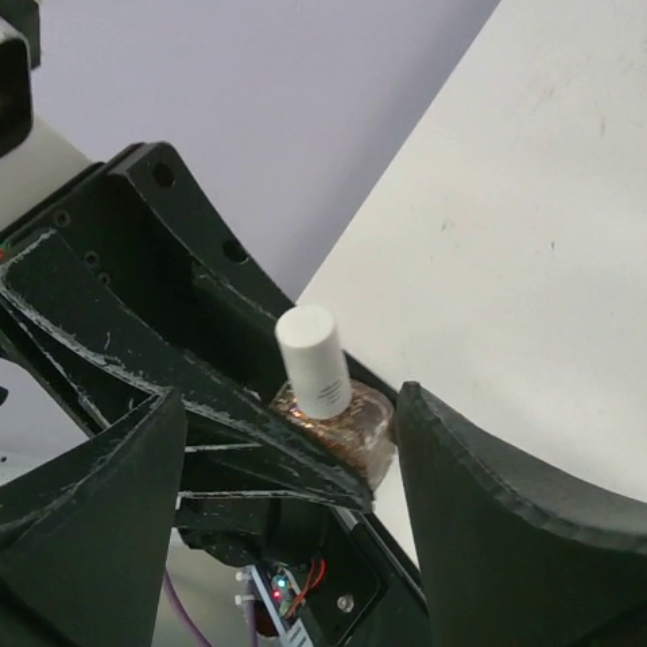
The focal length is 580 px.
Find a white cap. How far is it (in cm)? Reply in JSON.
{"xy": [317, 374], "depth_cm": 14.8}
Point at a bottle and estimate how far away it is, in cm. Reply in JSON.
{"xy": [344, 414], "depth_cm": 16.4}
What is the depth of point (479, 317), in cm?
50.8
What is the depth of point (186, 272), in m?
0.189
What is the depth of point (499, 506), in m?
0.075
